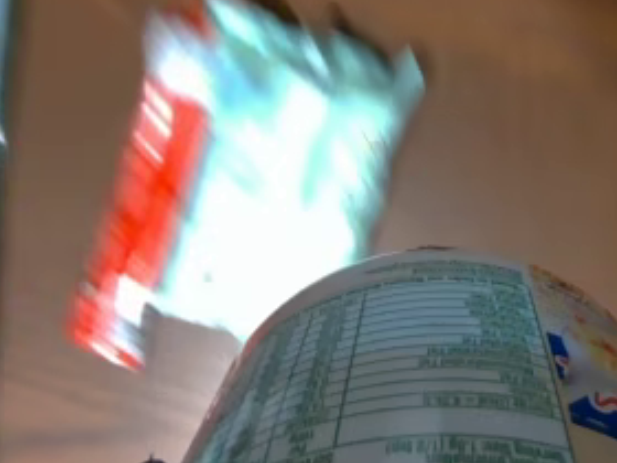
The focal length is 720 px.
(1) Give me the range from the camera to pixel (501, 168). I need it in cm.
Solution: It's about 28.3 cm away.
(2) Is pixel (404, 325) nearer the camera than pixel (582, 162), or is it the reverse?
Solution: The closer one is pixel (404, 325).
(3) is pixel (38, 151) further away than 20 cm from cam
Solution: yep
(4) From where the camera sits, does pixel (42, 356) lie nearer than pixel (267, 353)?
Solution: nope
